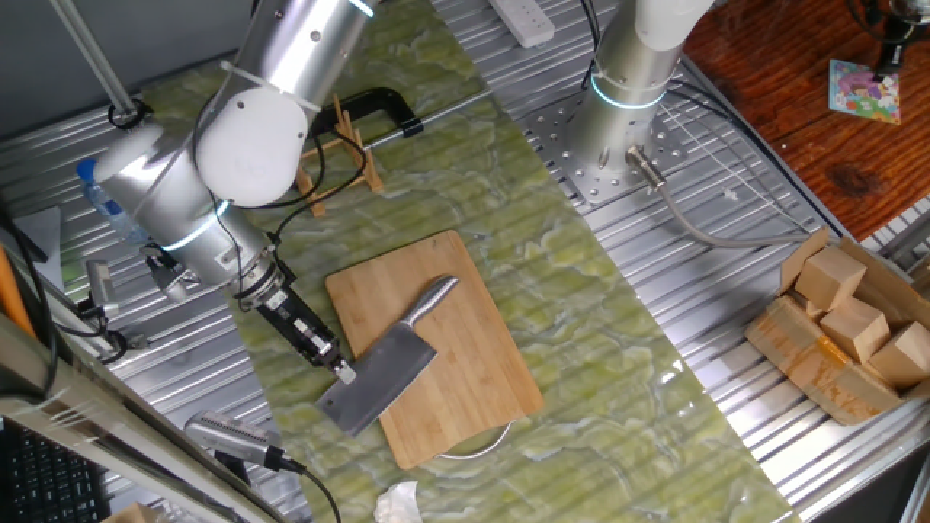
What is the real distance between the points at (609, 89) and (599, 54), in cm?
5.6
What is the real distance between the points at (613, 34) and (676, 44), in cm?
9.1
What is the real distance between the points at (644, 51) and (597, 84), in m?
0.12
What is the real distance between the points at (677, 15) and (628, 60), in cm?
10.4
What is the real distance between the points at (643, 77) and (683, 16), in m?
0.12
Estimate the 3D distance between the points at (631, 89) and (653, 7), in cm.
16.9
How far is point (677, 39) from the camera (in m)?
0.97
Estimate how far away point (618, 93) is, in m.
1.06
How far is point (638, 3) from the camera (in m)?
0.90
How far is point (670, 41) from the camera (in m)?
0.96
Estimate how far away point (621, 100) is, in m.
1.07
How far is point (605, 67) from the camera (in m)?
1.04
